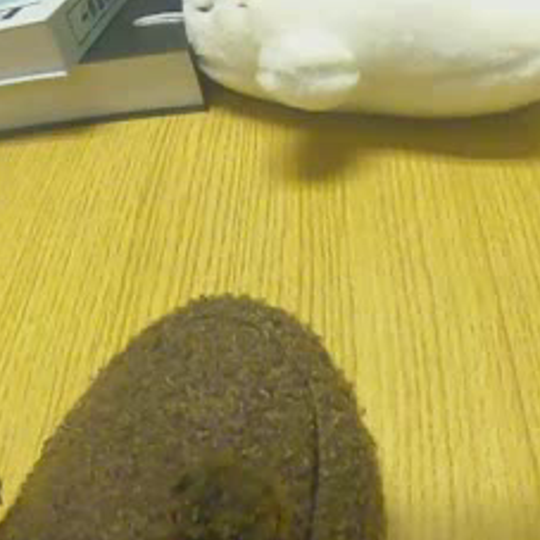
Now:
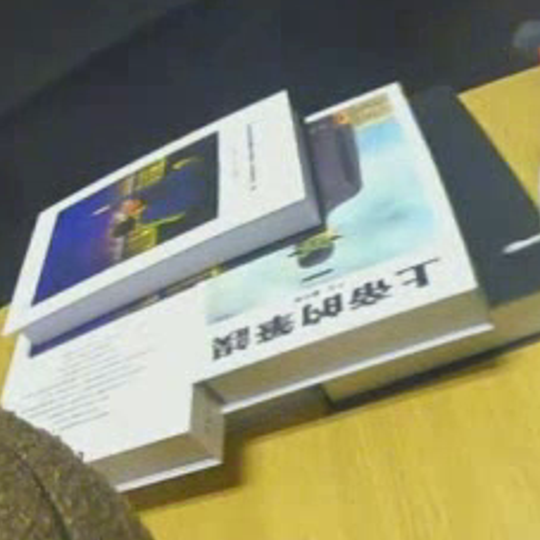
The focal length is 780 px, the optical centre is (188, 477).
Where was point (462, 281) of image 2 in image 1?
[40, 19]
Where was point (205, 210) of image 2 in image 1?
out of view
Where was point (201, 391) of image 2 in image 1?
out of view
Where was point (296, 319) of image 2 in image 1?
out of view
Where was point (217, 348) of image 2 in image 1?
out of view
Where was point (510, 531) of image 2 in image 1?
out of view
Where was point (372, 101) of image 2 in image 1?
out of view
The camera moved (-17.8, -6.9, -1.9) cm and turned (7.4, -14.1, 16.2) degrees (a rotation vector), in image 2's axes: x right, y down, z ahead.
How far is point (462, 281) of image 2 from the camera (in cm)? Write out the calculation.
Same point in image 1: (40, 19)
Lens distortion: too large to triangulate
Depth by eye ≈ 35.0 cm
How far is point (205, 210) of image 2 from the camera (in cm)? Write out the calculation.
Same point in image 1: out of view, so can't triangulate
Depth by eye ≈ 46.0 cm
